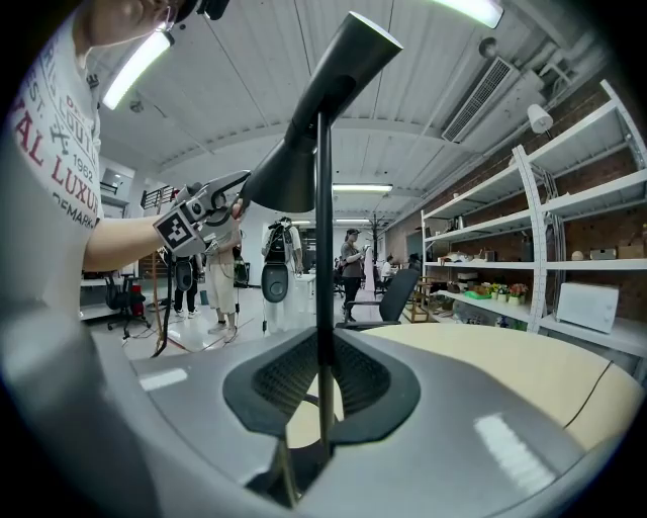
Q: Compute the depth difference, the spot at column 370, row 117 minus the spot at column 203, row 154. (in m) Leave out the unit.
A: -0.25
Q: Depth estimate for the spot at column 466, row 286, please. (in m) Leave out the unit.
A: 1.68
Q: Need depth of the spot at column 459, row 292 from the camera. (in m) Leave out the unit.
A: 1.60
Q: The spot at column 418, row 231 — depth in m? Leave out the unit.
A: 3.17
